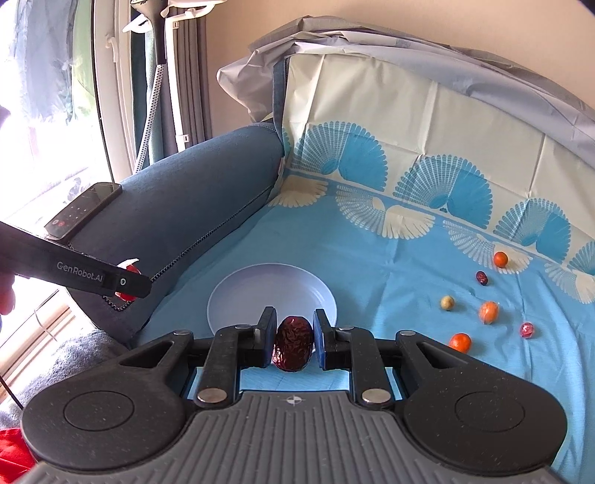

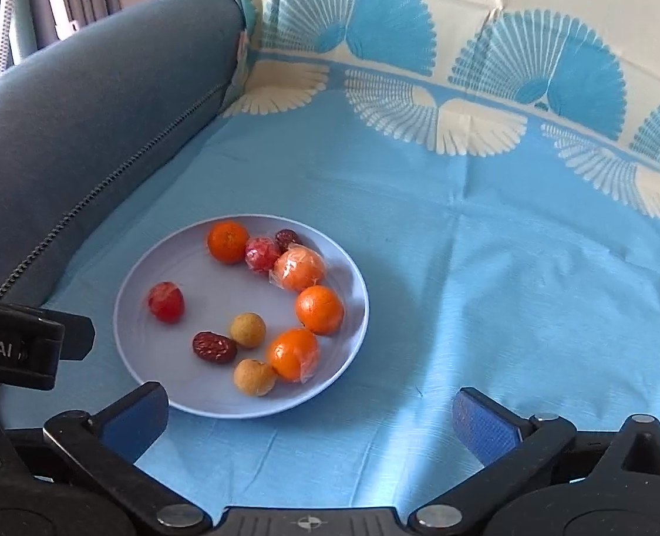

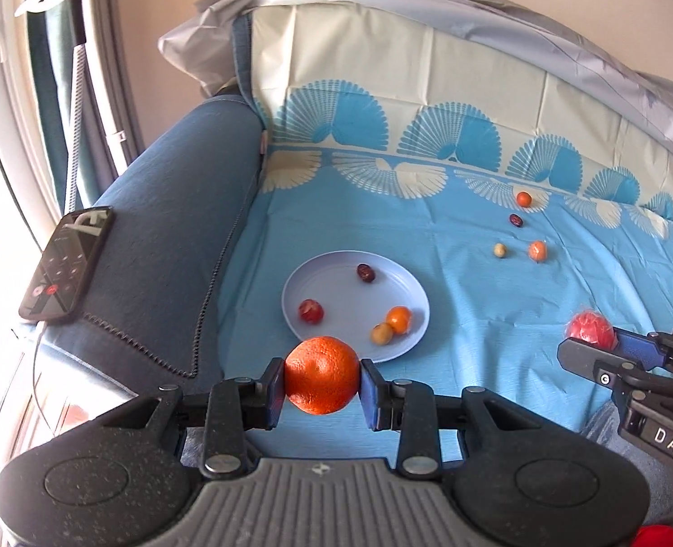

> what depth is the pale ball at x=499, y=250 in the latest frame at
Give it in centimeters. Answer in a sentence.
The pale ball at x=499, y=250 in the latest frame lies at roughly 56.1cm from the camera.
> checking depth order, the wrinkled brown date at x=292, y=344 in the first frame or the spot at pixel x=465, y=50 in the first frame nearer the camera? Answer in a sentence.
Between the wrinkled brown date at x=292, y=344 in the first frame and the spot at pixel x=465, y=50 in the first frame, the one that comes first in depth is the wrinkled brown date at x=292, y=344 in the first frame.
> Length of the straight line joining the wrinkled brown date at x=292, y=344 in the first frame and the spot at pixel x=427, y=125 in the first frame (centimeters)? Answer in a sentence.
The distance of the wrinkled brown date at x=292, y=344 in the first frame from the spot at pixel x=427, y=125 in the first frame is about 66.5cm.
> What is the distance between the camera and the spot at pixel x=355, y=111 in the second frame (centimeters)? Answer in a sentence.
Seen from the camera, the spot at pixel x=355, y=111 in the second frame lies at a depth of 58.0cm.
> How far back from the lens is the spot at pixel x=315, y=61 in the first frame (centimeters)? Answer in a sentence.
Looking through the camera, the spot at pixel x=315, y=61 in the first frame is about 63.0cm away.
